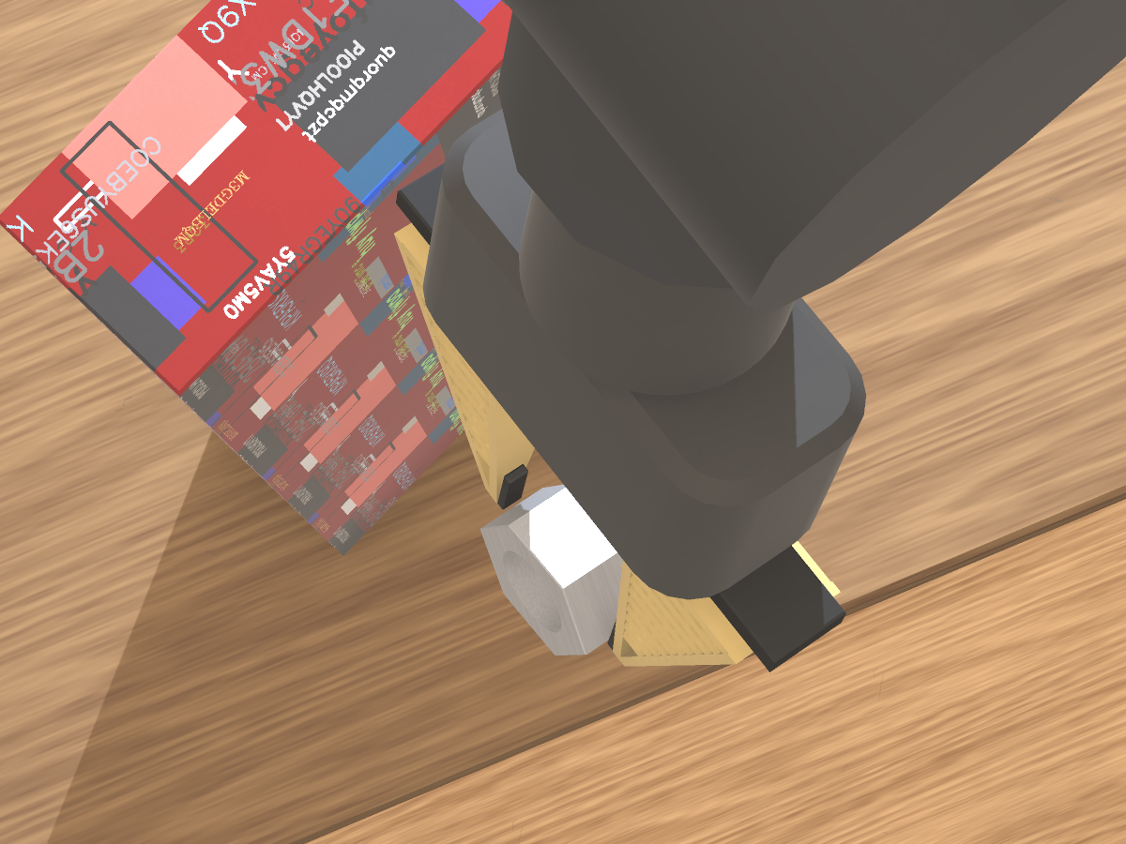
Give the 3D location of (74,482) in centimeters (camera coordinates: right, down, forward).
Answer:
(-15.4, 1.9, 107.3)

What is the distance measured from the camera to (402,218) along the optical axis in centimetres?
79.0

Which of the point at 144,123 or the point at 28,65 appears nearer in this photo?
the point at 144,123

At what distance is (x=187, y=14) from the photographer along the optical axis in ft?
3.59

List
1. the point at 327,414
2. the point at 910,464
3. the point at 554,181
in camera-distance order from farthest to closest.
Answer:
1. the point at 910,464
2. the point at 327,414
3. the point at 554,181

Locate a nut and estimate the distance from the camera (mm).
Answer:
[556, 570], 704 mm

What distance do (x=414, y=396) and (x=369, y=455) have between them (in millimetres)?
25

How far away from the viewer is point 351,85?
756mm

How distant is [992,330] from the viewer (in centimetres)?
106.6

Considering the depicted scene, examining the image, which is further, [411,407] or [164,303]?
[411,407]

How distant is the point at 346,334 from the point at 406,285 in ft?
0.07

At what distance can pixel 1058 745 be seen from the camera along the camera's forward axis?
1.94 metres

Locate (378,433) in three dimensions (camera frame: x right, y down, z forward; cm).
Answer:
(-5.2, 0.3, 96.1)

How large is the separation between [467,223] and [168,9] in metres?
0.52

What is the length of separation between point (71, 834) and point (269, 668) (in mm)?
80

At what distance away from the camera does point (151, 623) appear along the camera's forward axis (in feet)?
3.50

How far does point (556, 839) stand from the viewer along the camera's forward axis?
6.389ft

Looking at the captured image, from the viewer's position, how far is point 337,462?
94.5 centimetres
